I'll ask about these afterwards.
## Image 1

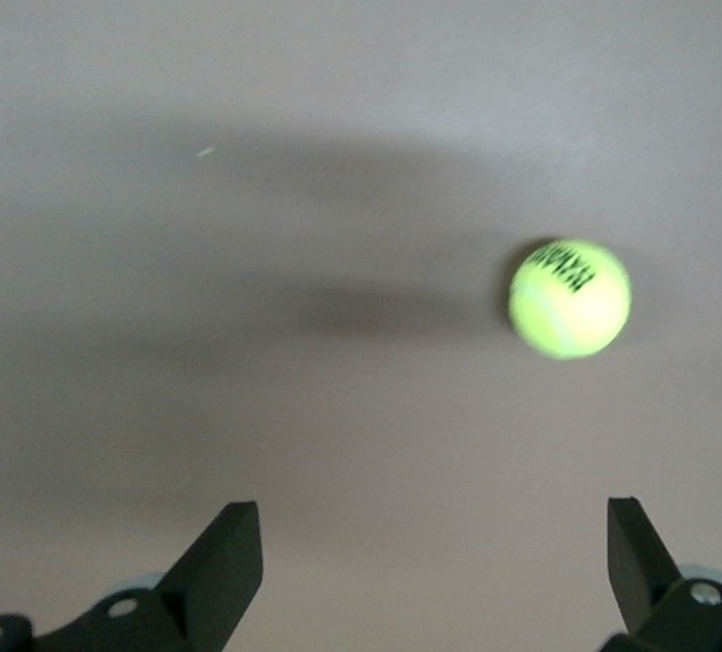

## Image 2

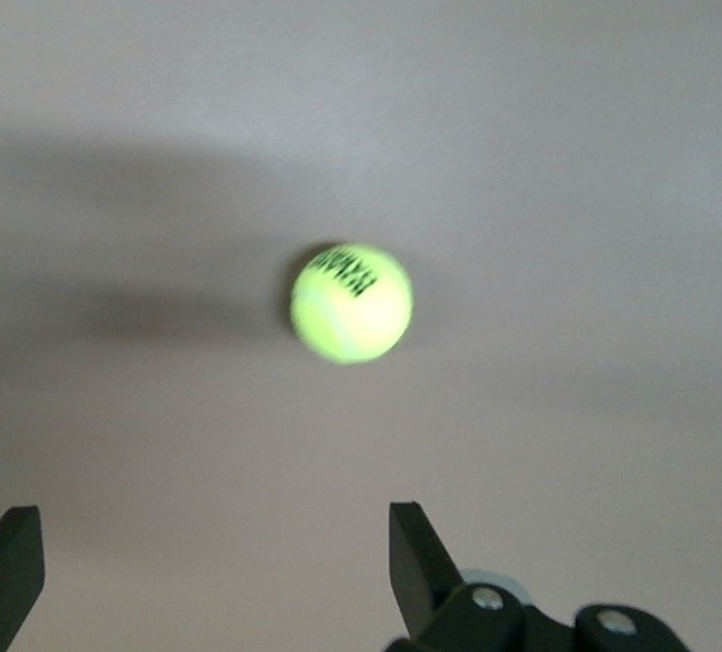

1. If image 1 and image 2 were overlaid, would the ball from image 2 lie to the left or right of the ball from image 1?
left
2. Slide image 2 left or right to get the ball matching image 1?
right
